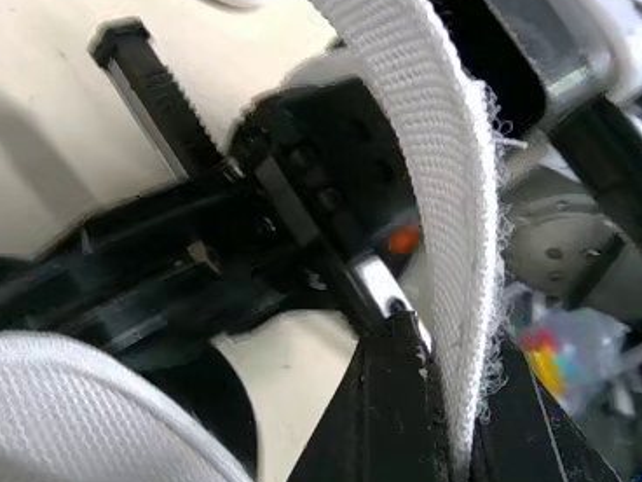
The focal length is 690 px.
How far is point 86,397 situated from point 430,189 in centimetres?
5.7

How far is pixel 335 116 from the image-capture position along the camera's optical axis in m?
0.146

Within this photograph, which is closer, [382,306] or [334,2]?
[334,2]

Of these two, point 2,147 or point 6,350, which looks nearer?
point 6,350

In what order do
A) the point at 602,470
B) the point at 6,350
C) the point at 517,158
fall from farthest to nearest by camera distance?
the point at 517,158
the point at 6,350
the point at 602,470

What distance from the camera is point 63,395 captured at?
96mm

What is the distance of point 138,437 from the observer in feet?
0.321

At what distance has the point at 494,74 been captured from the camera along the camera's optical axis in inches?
4.49

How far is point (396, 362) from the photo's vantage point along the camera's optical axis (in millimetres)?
74

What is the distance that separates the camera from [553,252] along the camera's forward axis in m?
0.232

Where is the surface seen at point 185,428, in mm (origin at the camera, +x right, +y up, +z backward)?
(-21, -29, -105)

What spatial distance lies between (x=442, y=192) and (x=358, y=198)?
7.1cm

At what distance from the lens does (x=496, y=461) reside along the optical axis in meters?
0.062

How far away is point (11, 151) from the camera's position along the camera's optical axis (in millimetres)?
192

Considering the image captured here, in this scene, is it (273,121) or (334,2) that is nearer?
(334,2)

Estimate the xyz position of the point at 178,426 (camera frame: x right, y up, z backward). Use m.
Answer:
(-0.022, -0.028, -0.104)

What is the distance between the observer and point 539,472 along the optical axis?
2.40 inches

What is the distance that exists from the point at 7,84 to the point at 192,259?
10.7 cm

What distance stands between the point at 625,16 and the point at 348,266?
0.069m

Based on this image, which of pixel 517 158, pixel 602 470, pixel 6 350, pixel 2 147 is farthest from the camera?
pixel 2 147

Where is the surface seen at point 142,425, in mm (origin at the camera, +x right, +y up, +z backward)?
(-26, -27, -99)
